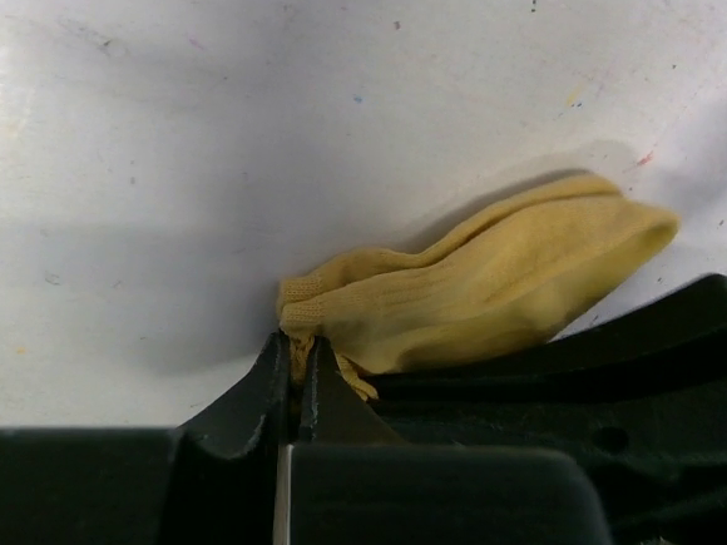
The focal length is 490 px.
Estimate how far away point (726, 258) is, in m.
0.222
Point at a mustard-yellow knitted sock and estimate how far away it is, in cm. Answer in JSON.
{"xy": [524, 266], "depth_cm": 14.3}
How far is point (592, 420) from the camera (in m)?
0.134
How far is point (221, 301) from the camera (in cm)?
13.7
